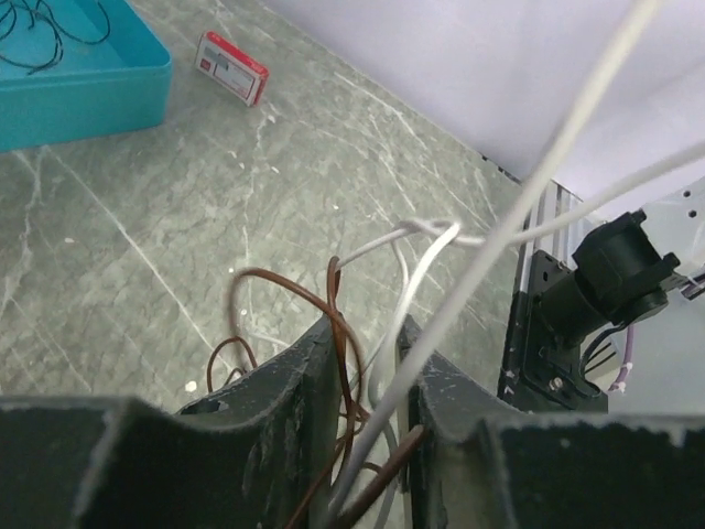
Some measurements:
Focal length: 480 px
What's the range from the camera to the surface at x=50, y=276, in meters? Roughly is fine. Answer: About 0.32 meters.
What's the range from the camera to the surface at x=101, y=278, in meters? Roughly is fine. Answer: About 0.33 meters.
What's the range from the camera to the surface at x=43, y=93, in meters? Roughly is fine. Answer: About 0.34 meters.
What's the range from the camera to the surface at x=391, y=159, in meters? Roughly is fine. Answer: About 0.55 meters.
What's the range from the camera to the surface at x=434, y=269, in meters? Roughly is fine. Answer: About 0.48 meters.
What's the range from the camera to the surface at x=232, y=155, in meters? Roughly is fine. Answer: About 0.45 meters.
